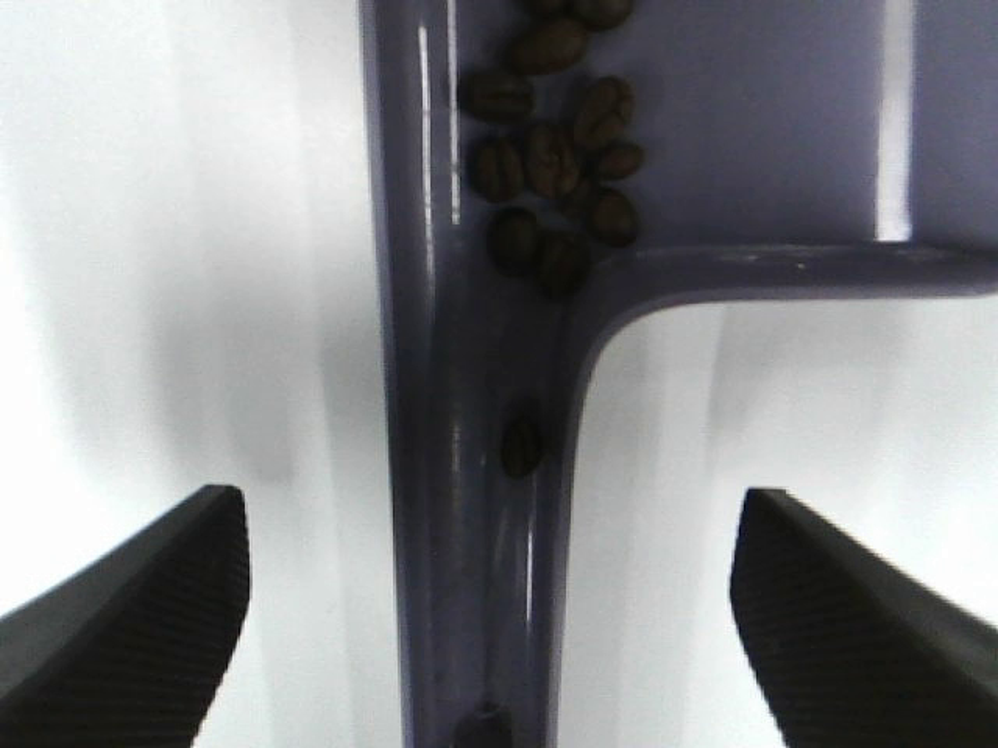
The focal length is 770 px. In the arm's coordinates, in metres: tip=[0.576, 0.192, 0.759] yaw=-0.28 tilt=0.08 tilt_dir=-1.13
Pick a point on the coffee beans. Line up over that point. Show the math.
Coffee beans: pixel (555, 148)
Where the gripper would land: (479, 383)
Offset right in the image ≈ 0.014 m
Offset up in the image ≈ 0.052 m
Image right, in the arm's axes = (cos(yaw), sin(yaw)) = (cos(-0.28), sin(-0.28)) = (0.961, -0.276)
Image up, in the arm's axes = (-sin(yaw), cos(yaw)) = (0.276, 0.961)
Move = offset right × image right + offset up × image up = 0.014 × (0.961, -0.276) + 0.052 × (0.276, 0.961) = (0.028, 0.046) m
Goal = tip + move = (0.576, 0.192) + (0.028, 0.046) = (0.604, 0.238) m
Length of the move = √(0.028² + 0.046²) = 0.054 m
Lined up to begin with (within 0.02 m)? 0.054 ≥ 0.02, so no
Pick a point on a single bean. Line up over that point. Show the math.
Single bean: pixel (523, 444)
Where the gripper would land: (479, 383)
Offset right in the image ≈ 0.009 m
Offset up in the image ≈ -0.014 m
Image right, in the arm's axes = (cos(yaw), sin(yaw)) = (cos(-0.28), sin(-0.28)) = (0.961, -0.276)
Image up, in the arm's axes = (-sin(yaw), cos(yaw)) = (0.276, 0.961)
Move = offset right × image right + offset up × image up = 0.009 × (0.961, -0.276) + (-0.014) × (0.276, 0.961) = (0.005, -0.016) m
Goal = tip + move = (0.576, 0.192) + (0.005, -0.016) = (0.581, 0.176) m
Length of the move = √(0.005² + (-0.016)²) = 0.017 m
Lined up to begin with (within 0.02 m)? 0.017 < 0.02, so yes
